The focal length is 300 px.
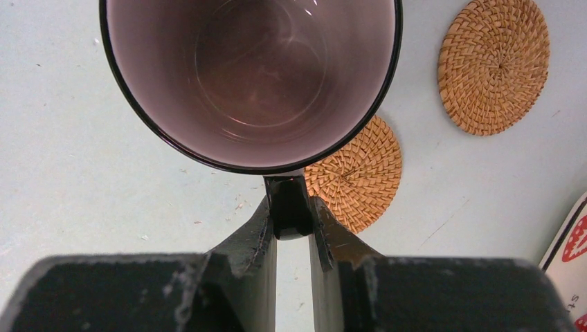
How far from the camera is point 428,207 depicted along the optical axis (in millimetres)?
246

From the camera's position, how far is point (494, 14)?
216 millimetres

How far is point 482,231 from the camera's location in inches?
10.64

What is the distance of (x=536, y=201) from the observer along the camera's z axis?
0.281 meters

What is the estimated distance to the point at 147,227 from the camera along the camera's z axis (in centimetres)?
18.6

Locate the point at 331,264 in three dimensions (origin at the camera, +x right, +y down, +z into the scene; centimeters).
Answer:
(0.8, 2.1, 6.5)

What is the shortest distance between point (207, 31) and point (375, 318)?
0.509ft

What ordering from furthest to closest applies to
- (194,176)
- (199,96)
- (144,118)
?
(194,176), (199,96), (144,118)

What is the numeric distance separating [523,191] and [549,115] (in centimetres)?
7.0

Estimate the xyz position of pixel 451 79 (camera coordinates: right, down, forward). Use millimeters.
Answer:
(116, -65, 220)

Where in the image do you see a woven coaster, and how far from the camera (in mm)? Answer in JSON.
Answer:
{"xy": [363, 173], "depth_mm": 216}

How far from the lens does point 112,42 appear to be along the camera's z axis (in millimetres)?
86

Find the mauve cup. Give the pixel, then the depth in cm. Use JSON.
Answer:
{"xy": [250, 83], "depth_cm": 16.1}

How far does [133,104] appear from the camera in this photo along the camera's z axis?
9.0 centimetres

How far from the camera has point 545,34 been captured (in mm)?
234

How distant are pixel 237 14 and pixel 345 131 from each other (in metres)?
0.102

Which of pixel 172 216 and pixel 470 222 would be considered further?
pixel 470 222

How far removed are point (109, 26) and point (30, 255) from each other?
16.1cm

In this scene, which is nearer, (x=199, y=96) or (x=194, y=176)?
(x=199, y=96)
